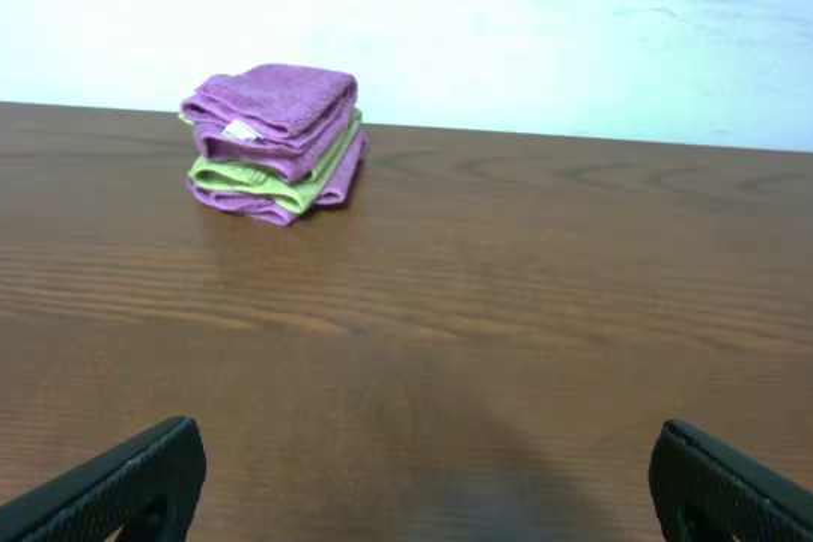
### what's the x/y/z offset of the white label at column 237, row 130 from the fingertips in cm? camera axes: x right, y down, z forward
(-13.7, -13.7, 26.2)

